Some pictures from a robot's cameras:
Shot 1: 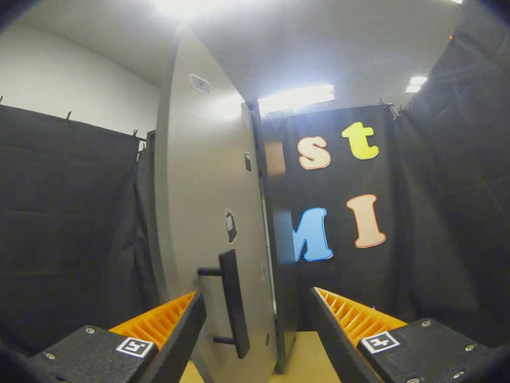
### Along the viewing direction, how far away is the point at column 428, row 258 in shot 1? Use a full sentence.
As far as I can tell, the point at column 428, row 258 in shot 1 is 778 millimeters from the camera.

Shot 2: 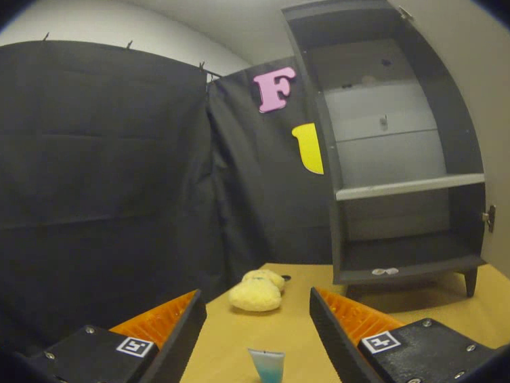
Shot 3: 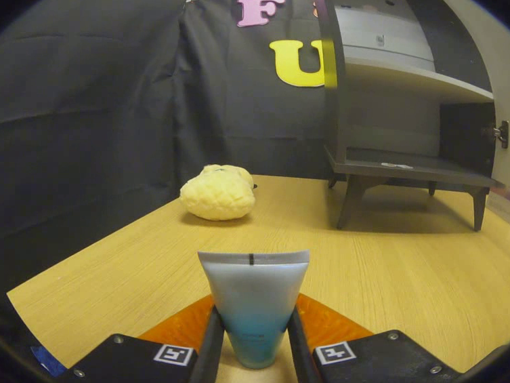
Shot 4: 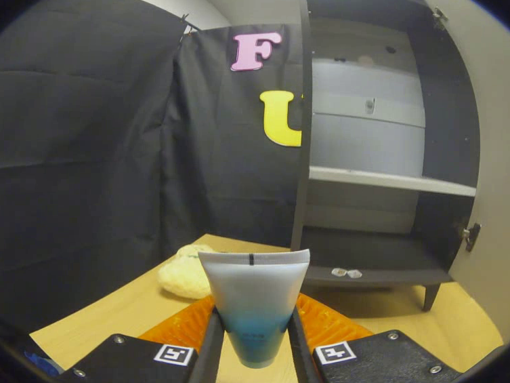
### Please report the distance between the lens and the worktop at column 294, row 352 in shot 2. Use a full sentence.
The scene depth at the worktop at column 294, row 352 in shot 2 is 299 millimeters.

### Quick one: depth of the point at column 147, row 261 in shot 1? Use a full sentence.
The depth of the point at column 147, row 261 in shot 1 is 1176 millimeters.

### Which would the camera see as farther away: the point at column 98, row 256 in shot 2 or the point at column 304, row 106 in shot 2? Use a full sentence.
Measured from the camera, the farther of the point at column 98, row 256 in shot 2 and the point at column 304, row 106 in shot 2 is the point at column 304, row 106 in shot 2.

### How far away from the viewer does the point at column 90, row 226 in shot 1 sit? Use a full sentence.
In camera coordinates, the point at column 90, row 226 in shot 1 has a depth of 1028 millimeters.

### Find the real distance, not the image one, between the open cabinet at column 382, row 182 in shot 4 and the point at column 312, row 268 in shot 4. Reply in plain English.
Straight-line distance, the open cabinet at column 382, row 182 in shot 4 to the point at column 312, row 268 in shot 4: 198 millimeters.

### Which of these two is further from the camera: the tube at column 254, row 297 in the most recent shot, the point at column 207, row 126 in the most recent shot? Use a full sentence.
Out of the tube at column 254, row 297 in the most recent shot and the point at column 207, row 126 in the most recent shot, the one further from the camera is the point at column 207, row 126 in the most recent shot.

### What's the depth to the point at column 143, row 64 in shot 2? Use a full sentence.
The range from the camera to the point at column 143, row 64 in shot 2 is 963 millimeters.

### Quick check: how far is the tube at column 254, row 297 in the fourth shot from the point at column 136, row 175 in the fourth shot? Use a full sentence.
The distance of the tube at column 254, row 297 in the fourth shot from the point at column 136, row 175 in the fourth shot is about 901 millimeters.

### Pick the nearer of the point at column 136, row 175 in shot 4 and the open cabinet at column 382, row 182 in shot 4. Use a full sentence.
Between the point at column 136, row 175 in shot 4 and the open cabinet at column 382, row 182 in shot 4, the lens is nearest to the open cabinet at column 382, row 182 in shot 4.

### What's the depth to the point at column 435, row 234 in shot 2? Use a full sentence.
In camera coordinates, the point at column 435, row 234 in shot 2 has a depth of 462 millimeters.

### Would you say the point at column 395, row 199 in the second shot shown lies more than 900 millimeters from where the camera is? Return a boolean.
False

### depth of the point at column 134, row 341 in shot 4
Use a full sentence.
Relative to the camera, the point at column 134, row 341 in shot 4 sits at a depth of 63 millimeters.

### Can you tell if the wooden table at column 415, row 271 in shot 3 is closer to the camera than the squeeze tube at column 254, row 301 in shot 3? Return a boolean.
False

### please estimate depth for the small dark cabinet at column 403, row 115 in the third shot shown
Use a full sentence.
As far as I can tell, the small dark cabinet at column 403, row 115 in the third shot shown is 452 millimeters from the camera.

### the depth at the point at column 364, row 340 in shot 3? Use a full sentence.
The scene depth at the point at column 364, row 340 in shot 3 is 64 millimeters.

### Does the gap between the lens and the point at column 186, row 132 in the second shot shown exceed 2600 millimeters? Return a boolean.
False

